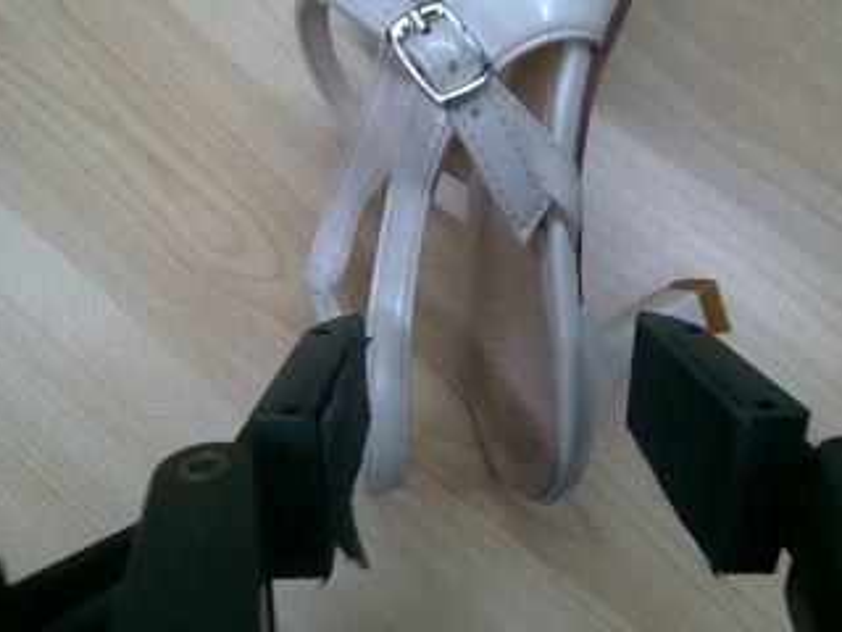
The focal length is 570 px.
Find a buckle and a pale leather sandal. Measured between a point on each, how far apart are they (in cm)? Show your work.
Buckle: pixel (445, 96), depth ≈ 9.4 cm
Pale leather sandal: pixel (488, 64), depth ≈ 9.5 cm
Offset across the image ≈ 0.9 cm
Depth offset = 9.5 - 9.4 = 0.1 cm
Straight-line distance = √(offset across the image² + depth offset²) = √(0.9² + 0.1²) = 0.9 cm
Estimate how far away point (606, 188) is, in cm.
17.2
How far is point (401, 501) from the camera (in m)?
0.16
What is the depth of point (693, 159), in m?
0.17
